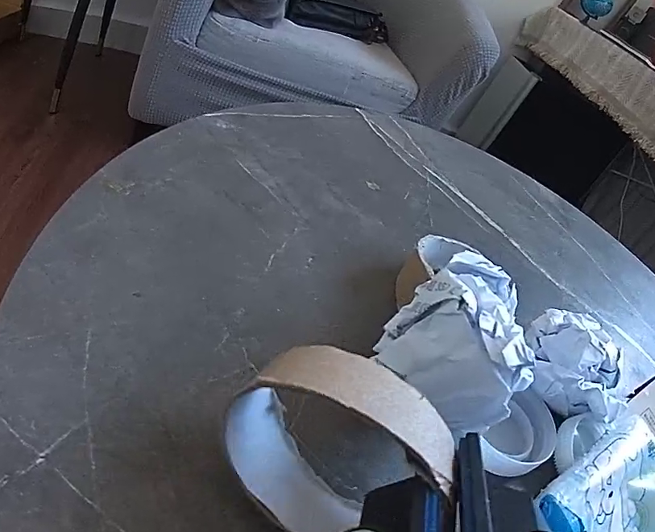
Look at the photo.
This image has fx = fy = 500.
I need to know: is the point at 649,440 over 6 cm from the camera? Yes.
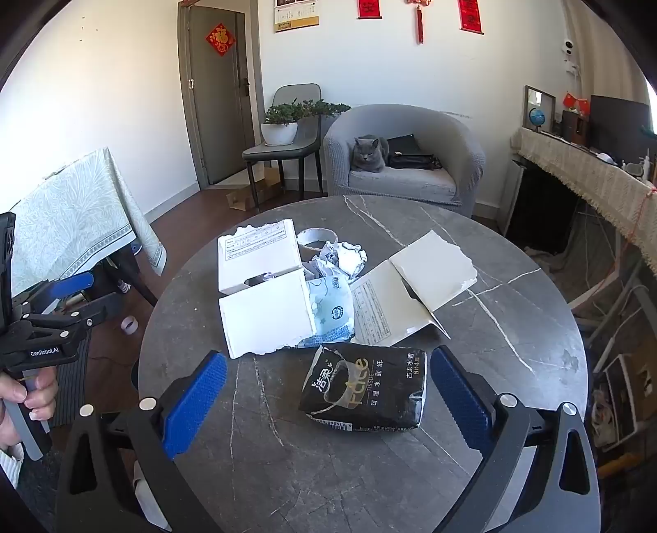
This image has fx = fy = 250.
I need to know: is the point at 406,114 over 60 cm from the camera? Yes.
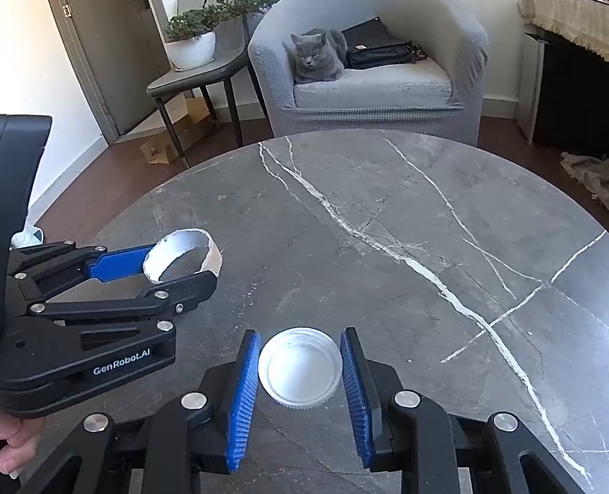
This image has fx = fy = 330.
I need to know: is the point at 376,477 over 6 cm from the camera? Yes.
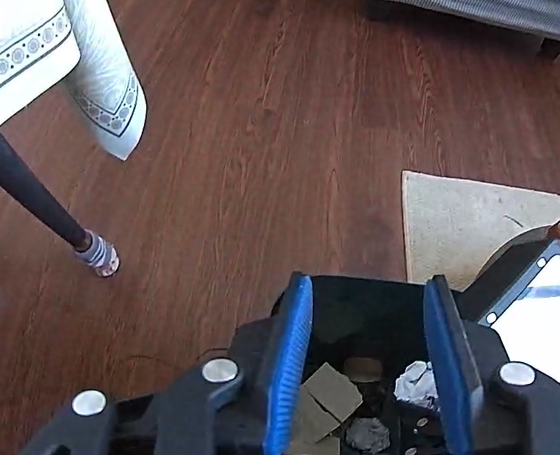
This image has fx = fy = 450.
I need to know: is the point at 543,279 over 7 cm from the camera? Yes.
